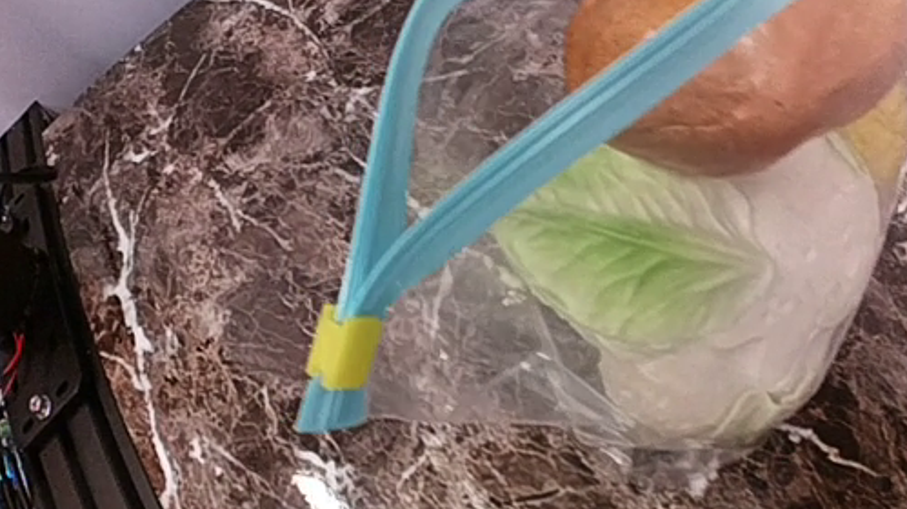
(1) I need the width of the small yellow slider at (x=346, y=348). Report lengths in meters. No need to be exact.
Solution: Approximately 0.01m
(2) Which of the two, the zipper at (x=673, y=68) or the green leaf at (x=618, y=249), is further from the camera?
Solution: The green leaf
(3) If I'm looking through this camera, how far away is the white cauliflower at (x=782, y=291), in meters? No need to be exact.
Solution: Approximately 0.16m
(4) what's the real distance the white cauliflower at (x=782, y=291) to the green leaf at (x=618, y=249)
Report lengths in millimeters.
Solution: Approximately 46mm
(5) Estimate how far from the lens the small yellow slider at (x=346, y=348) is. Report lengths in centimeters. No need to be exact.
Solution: Approximately 11cm
